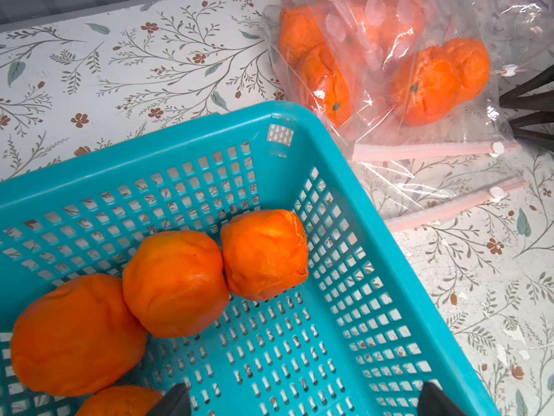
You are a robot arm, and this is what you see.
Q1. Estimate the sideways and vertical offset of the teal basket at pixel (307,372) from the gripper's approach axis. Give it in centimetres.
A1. Right 0.4 cm, down 11.4 cm

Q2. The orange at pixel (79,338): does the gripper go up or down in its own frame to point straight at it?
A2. Down

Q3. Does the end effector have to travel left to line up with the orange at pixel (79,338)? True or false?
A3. True

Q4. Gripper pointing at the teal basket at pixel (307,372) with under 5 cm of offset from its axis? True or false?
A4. False

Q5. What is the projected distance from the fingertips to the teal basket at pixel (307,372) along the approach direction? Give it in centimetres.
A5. ~10.1 cm

